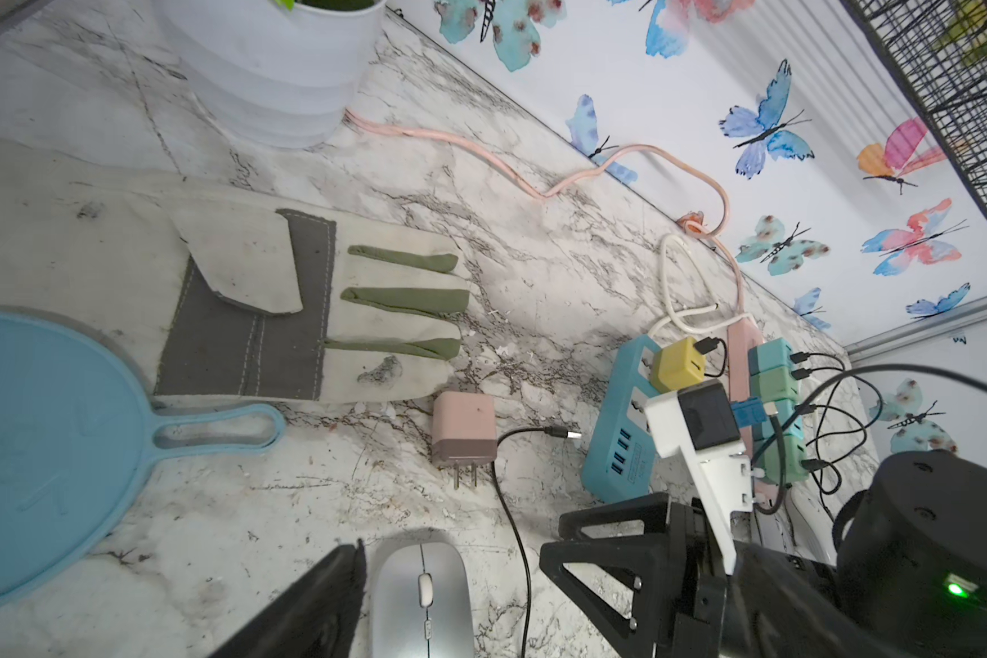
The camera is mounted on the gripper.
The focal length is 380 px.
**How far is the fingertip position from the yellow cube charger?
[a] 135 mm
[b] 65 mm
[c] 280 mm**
c

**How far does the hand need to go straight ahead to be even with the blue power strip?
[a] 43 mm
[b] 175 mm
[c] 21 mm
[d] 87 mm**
b

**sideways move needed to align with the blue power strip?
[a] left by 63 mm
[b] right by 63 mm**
b

